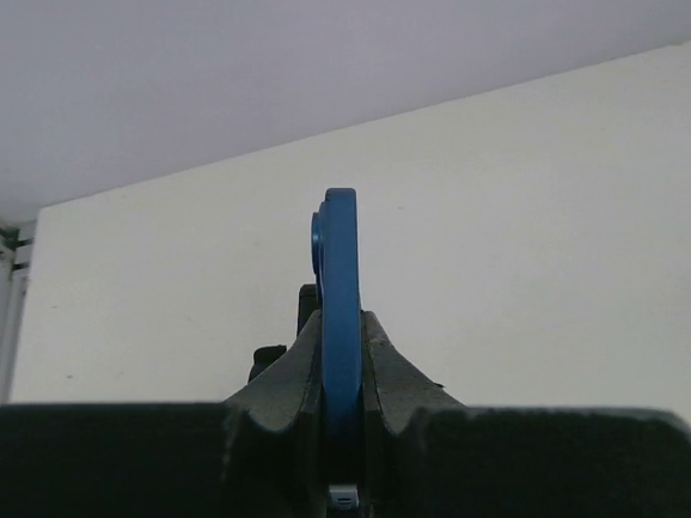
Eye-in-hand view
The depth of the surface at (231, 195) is 47.6 cm.
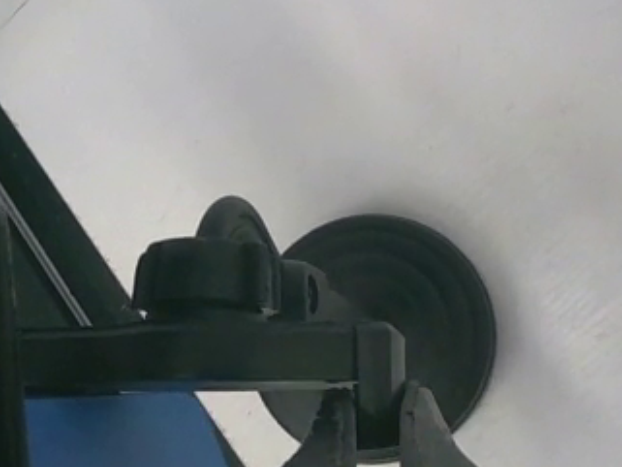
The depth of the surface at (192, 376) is 13.4 cm.
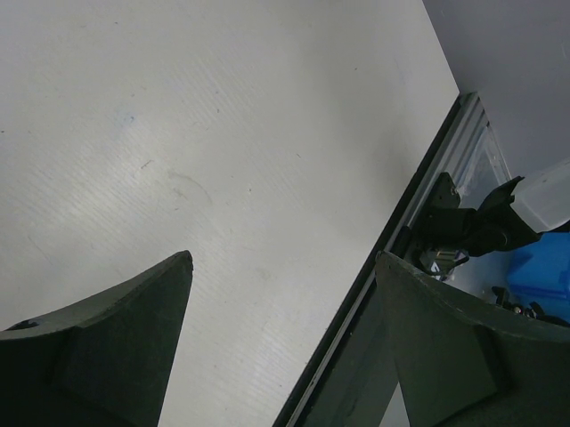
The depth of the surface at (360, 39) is 44.3 cm.
